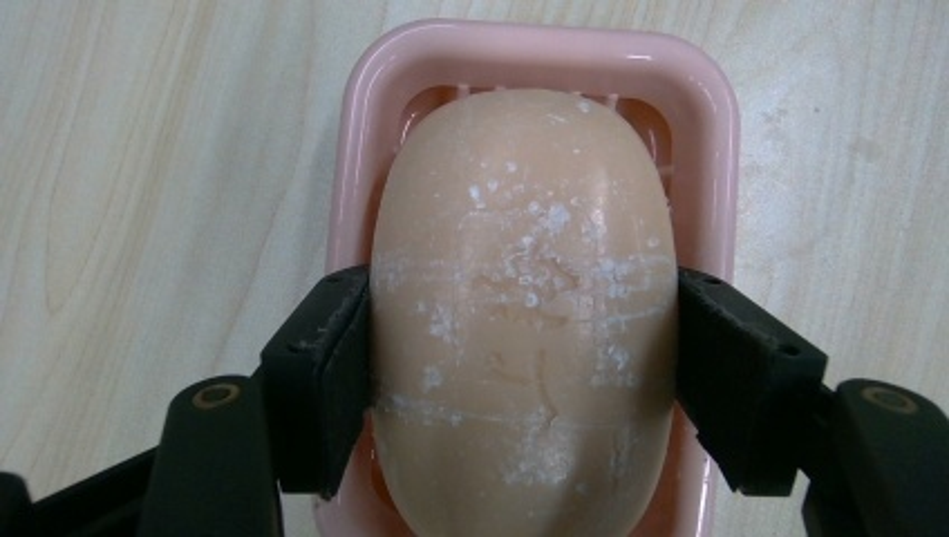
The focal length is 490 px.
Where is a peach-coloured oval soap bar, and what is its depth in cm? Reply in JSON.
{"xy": [524, 258], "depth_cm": 7.3}
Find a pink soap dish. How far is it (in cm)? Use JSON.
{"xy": [439, 61], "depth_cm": 11.0}
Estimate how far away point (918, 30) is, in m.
0.13
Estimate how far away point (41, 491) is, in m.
0.14
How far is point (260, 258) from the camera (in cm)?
13.7
